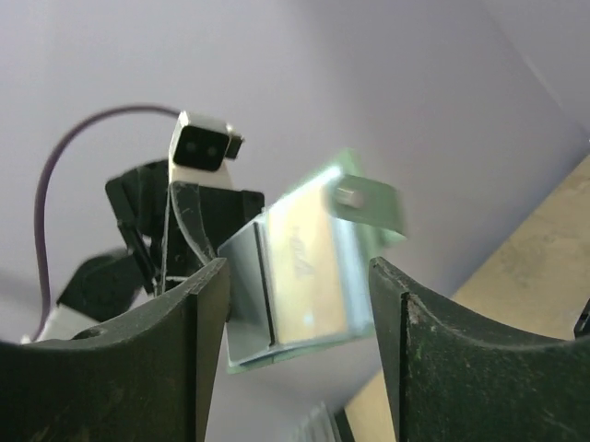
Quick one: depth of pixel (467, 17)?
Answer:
63.3cm
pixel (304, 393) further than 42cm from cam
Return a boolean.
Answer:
true
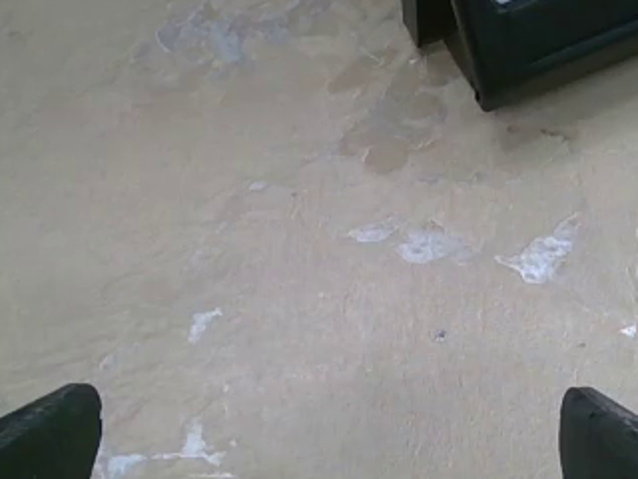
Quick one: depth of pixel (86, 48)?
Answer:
31.0cm
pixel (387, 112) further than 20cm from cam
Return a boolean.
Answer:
true
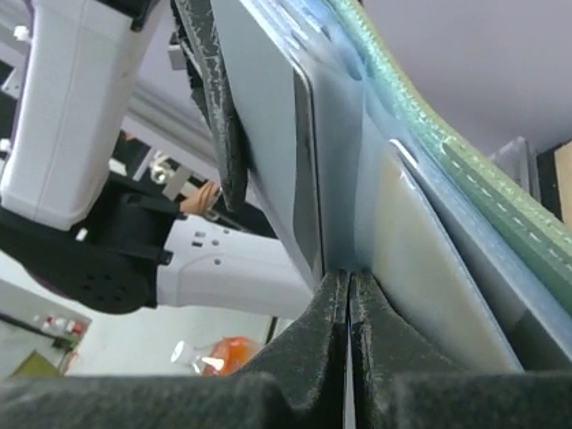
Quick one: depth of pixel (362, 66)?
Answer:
11.2cm
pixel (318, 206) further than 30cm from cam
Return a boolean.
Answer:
false
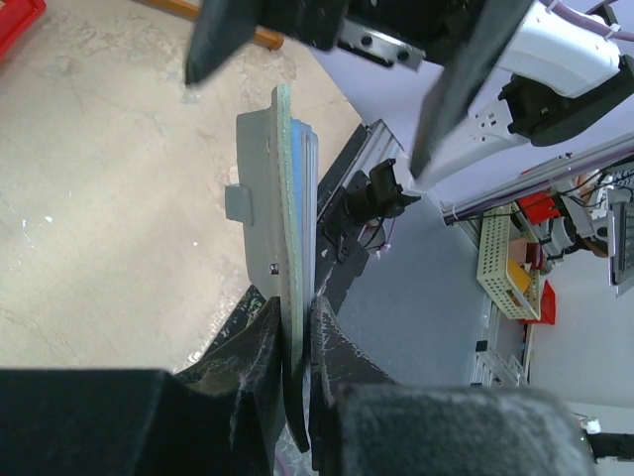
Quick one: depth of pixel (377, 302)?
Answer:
72.3cm
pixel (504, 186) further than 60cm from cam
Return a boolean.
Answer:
true
